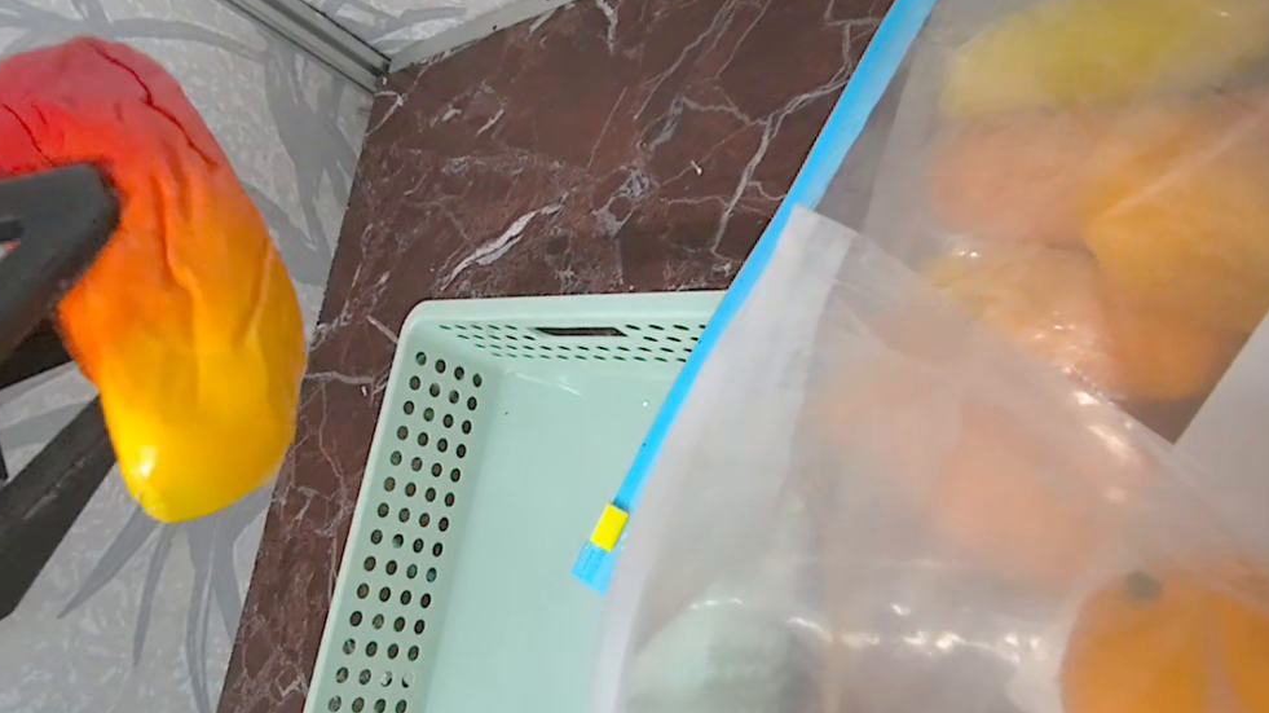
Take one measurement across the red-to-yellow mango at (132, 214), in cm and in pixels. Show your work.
Real size: about 9.7 cm
Endpoints: (55, 45), (258, 488)
Apparent size = sqrt((258 - 55)^2 + (488 - 45)^2) = 487 px
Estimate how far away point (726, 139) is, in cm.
52.5
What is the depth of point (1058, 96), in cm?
29.4
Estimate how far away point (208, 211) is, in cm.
16.0
